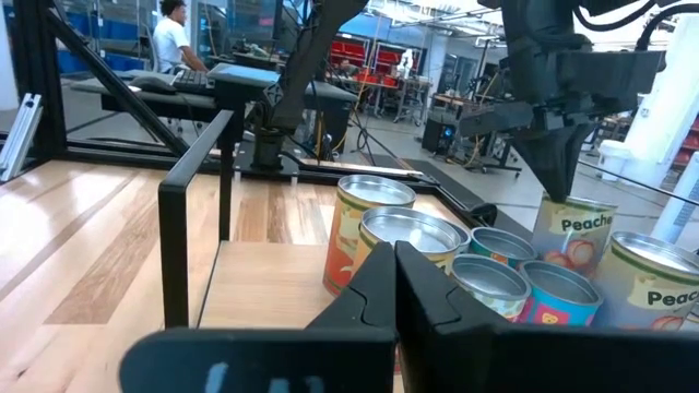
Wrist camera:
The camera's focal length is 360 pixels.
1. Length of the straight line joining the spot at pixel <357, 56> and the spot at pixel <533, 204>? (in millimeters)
2670 mm
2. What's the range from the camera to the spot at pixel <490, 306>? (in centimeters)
25.8 cm
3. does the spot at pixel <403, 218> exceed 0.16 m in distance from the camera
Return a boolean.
true
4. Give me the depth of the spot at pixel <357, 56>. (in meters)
4.392 m
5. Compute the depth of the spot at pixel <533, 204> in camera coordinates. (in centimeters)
336.6 cm
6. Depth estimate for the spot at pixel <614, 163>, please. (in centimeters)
401.1 cm
